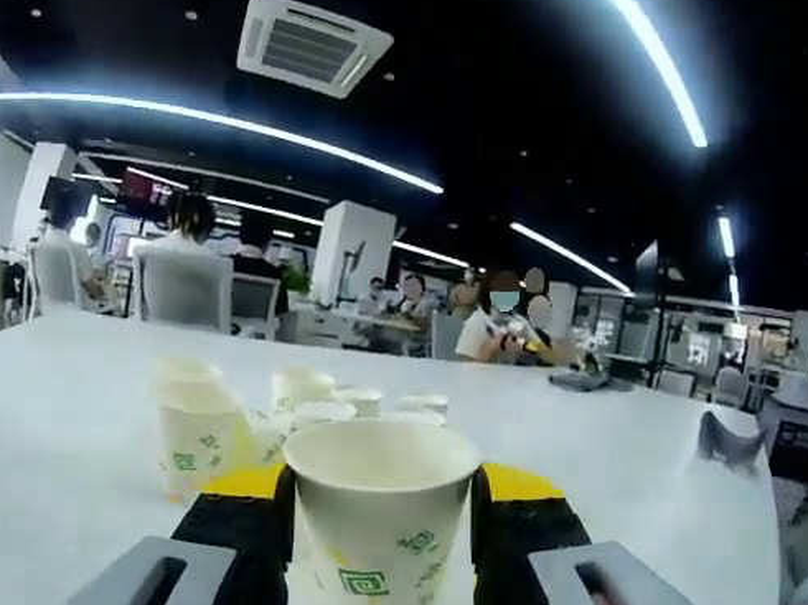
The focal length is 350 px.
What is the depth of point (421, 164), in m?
3.859
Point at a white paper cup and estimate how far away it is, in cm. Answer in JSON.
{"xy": [366, 399], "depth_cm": 32.9}
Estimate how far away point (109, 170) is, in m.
3.990
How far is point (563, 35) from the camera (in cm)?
144.5
